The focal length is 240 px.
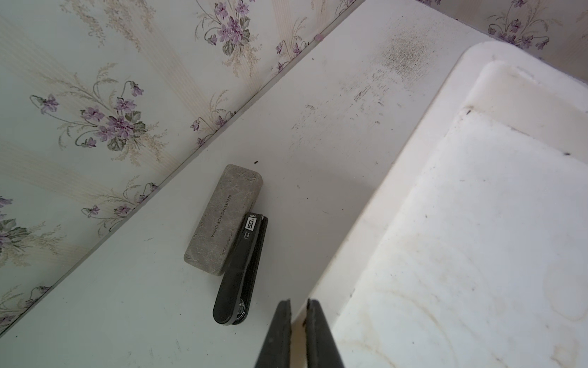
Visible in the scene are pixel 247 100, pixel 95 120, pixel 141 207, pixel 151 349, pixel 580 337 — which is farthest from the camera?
pixel 247 100

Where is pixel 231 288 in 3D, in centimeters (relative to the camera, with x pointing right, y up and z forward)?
(-8.3, -13.0, 32.3)

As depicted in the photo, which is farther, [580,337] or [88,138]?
[88,138]

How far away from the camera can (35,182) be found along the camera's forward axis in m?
0.330

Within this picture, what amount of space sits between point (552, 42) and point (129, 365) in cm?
93.4

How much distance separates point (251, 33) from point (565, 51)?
62.9 cm

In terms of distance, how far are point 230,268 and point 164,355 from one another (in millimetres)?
163

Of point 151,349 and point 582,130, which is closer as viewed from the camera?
point 582,130

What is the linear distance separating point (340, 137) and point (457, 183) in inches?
12.08

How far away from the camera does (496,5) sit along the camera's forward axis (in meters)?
0.488

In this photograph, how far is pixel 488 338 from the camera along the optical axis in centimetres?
11.8

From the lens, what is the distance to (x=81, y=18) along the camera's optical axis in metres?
0.269

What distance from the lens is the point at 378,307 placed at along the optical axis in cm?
12.7

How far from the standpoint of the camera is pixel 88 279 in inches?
16.20

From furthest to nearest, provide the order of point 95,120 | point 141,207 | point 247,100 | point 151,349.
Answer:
point 247,100 > point 141,207 > point 151,349 > point 95,120

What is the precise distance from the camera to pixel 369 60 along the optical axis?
488 mm

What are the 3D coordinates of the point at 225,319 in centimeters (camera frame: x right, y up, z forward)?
(-8.6, -16.1, 30.8)

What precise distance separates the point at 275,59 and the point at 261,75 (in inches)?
1.78

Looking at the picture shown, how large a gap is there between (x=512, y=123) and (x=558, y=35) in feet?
1.805

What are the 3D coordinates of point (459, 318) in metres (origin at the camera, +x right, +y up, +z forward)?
(0.086, -0.065, 0.122)

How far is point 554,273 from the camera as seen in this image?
0.402 feet

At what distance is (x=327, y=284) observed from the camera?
10.2 centimetres

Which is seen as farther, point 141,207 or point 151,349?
point 141,207
